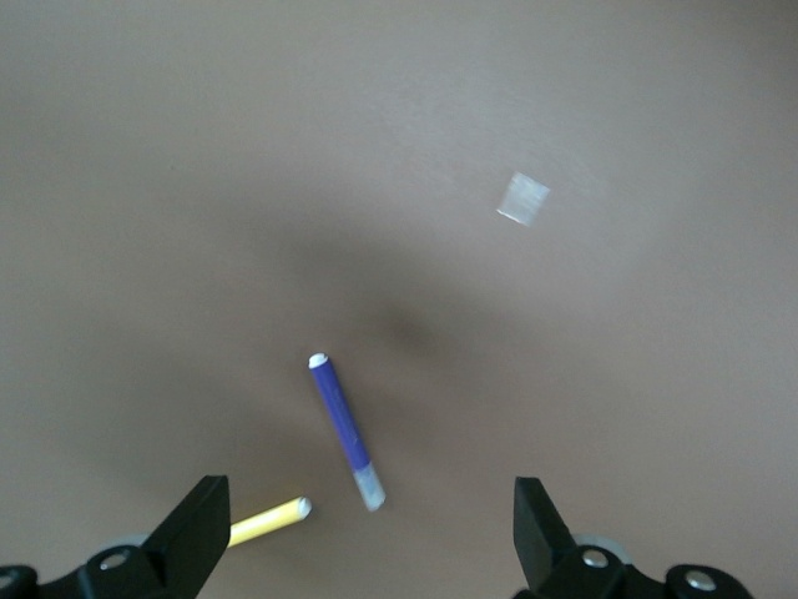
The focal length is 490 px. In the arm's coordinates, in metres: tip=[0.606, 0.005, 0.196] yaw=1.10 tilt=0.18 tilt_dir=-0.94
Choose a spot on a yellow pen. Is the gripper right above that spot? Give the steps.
Yellow pen: at (266, 523)
Where the gripper would land: (410, 322)
Error right in the image ≈ -0.121 m
Error up in the image ≈ -0.170 m
Image right, in the arm's axes = (cos(yaw), sin(yaw)) = (cos(1.10), sin(1.10)) = (0.454, 0.891)
Image up, in the arm's axes = (-sin(yaw), cos(yaw)) = (-0.891, 0.454)
Move = error right * image right + error up * image up = -0.121 * (0.454, 0.891) + (-0.170) * (-0.891, 0.454) = (0.097, -0.185) m
Goal = tip + move = (0.606, 0.005) + (0.097, -0.185) = (0.703, -0.180) m
Distance to move = sqrt(0.097^2 + (-0.185)^2) = 0.209 m
Lined up (within 0.02 m)? 0.209 >= 0.02, so no
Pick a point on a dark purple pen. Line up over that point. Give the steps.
Dark purple pen: at (343, 428)
Where the gripper would land: (410, 322)
Error right in the image ≈ -0.053 m
Error up in the image ≈ -0.084 m
Image right, in the arm's axes = (cos(yaw), sin(yaw)) = (cos(1.10), sin(1.10)) = (0.454, 0.891)
Image up, in the arm's axes = (-sin(yaw), cos(yaw)) = (-0.891, 0.454)
Move = error right * image right + error up * image up = -0.053 * (0.454, 0.891) + (-0.084) * (-0.891, 0.454) = (0.051, -0.085) m
Goal = tip + move = (0.606, 0.005) + (0.051, -0.085) = (0.657, -0.080) m
Distance to move = sqrt(0.051^2 + (-0.085)^2) = 0.099 m
Lined up before the move (within 0.02 m)? 0.099 >= 0.02, so no
